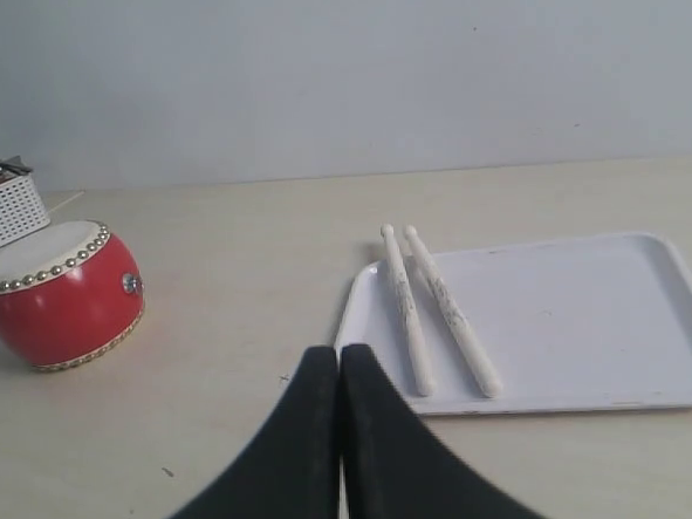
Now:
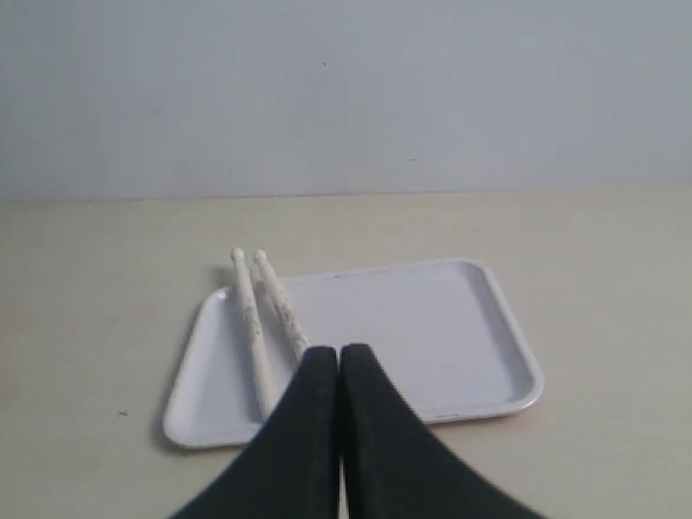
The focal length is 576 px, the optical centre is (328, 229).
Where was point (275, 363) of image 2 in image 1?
[430, 338]
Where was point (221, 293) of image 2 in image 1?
[373, 268]
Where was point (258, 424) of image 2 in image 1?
[416, 398]
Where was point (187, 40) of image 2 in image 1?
[336, 17]
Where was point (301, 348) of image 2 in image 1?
[457, 324]
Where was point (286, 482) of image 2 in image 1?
on the gripper
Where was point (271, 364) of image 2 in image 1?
[425, 339]
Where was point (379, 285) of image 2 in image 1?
[541, 261]
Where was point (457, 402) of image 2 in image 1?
[637, 389]
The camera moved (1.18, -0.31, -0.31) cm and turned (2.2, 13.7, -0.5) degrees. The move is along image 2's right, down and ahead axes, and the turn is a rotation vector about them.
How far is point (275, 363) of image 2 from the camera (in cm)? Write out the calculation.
Match in image 1: (430, 338)
Lens distortion: small
Without the rotation = (430, 338) rotated by (-2.2, -13.7, 0.5) degrees = (290, 360)
Disparity in x = 290 − 275 = 15 px
Pixels from centre = 290 − 328 = -38 px
Depth = (focal length × move right − pixels from centre × move ahead) / disparity = (576 × 1.18 − (-38) × (-0.31)) / 15 = (679.68 − 11.78) / 15 = 667.9 / 15 = 44.5 cm
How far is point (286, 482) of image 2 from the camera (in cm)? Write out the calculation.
Match in image 1: it moves with the camera, so can't triangulate
Estimated depth ≈ 7.1 cm
